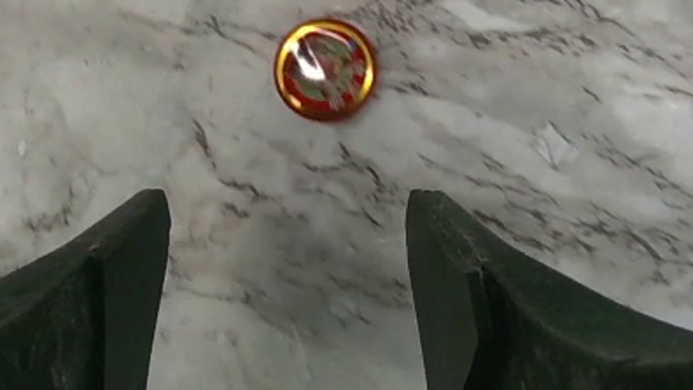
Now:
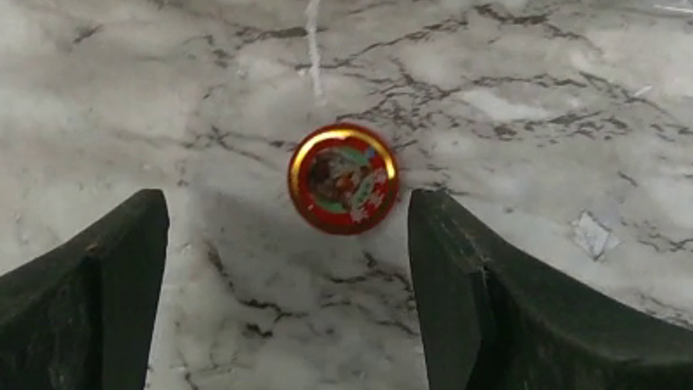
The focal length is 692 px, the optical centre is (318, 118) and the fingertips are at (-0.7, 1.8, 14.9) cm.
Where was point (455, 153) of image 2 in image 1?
[433, 57]
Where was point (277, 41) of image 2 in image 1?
out of view
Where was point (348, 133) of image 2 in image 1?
[333, 27]
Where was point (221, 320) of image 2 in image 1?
[202, 198]
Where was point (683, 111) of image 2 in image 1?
[649, 34]
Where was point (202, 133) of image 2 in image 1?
[200, 21]
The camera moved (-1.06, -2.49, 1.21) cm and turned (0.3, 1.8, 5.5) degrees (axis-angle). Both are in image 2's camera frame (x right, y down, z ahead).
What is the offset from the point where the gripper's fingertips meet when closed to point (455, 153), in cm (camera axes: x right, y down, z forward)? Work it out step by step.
In image 1: (433, 57)
Lens distortion: small
Corrected for the turn = (433, 57) rotated by (-0.3, -1.8, -5.5) degrees = (405, 51)
Parallax in y = 51 - 153 = -102 px
Pixels from centre = 51 - 118 = -67 px
Depth = (focal length · move down - pixels from centre · move ahead) / parallax = (692 · (-2.49) - (-67) · 1.21) / (-102) = (-1723.08 - (-81.07)) / (-102) = -1642.01 / (-102) = 16.1 cm
Right of the camera = (x - centre x) · depth / focal length = (455 - 318) · 16.1 / 692 = 3.2 cm
Down from the camera = (y - centre y) · depth / focal length = (153 - 118) · 16.1 / 692 = 0.8 cm
From the fingertips = (right, down, depth) - fingertips = (3.2, 0.8, 16.1) - (-0.7, 1.8, 14.9) = (3.9, -1.0, 1.2) cm
Is that point where the fingertips would close? maybe
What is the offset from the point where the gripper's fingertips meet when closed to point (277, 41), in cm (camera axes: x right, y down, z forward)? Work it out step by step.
In image 1: out of view, so can't triangulate
Estimated depth ≈ 16.5 cm
Right of the camera = (x - centre x) · depth / focal length = (277 - 318) · 16.5 / 692 = -1.0 cm
Down from the camera = (y - centre y) · depth / focal length = (41 - 118) · 16.5 / 692 = -1.8 cm
From the fingertips = (right, down, depth) - fingertips = (-1.0, -1.8, 16.5) - (-0.7, 1.8, 14.9) = (-0.3, -3.6, 1.6) cm
Is that point where the fingertips would close? no
